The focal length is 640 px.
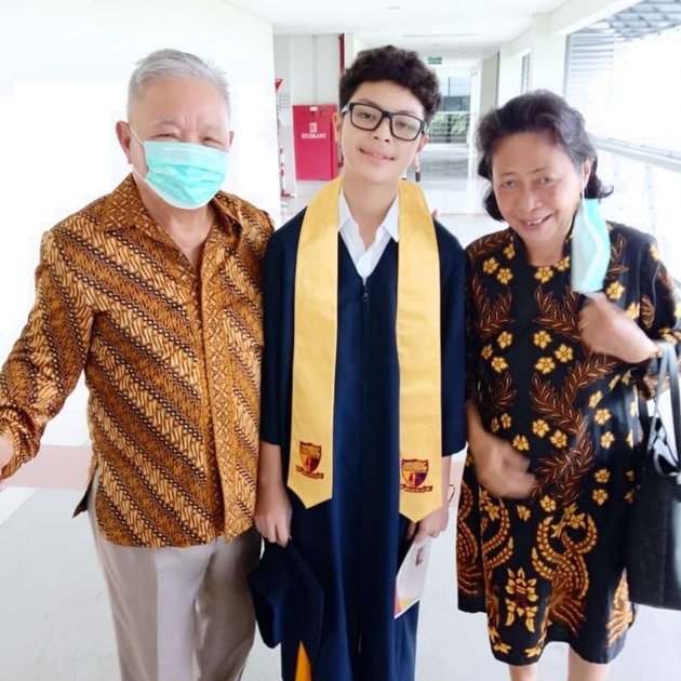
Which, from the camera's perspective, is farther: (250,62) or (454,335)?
(250,62)

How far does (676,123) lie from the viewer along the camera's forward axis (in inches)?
273

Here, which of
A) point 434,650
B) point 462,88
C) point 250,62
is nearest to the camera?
point 434,650

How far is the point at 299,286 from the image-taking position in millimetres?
1341

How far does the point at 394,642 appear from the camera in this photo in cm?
154

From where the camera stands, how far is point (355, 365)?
1.39 metres

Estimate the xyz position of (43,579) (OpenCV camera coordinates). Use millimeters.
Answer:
(-1072, 865, 2328)

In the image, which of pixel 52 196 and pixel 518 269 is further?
pixel 52 196

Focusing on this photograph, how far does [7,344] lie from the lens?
3.29 meters

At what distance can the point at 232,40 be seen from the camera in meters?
7.91

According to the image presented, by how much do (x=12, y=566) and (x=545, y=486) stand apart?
2.01 meters

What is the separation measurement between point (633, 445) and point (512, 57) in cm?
1544

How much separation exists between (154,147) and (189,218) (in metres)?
0.15

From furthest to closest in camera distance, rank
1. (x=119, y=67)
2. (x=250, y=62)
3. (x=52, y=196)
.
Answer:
(x=250, y=62) > (x=119, y=67) > (x=52, y=196)

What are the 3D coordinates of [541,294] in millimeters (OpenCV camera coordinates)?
(421, -97, 1354)

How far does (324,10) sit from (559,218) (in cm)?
872

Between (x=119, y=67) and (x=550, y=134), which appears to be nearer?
(x=550, y=134)

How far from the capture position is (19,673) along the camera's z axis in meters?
1.95

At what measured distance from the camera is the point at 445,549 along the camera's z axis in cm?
252

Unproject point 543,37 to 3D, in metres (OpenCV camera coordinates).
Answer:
(3.18, -4.76, 10.12)

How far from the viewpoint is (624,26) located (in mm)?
9570

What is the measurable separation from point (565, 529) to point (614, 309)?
20.0 inches

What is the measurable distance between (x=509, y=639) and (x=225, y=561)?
692 millimetres
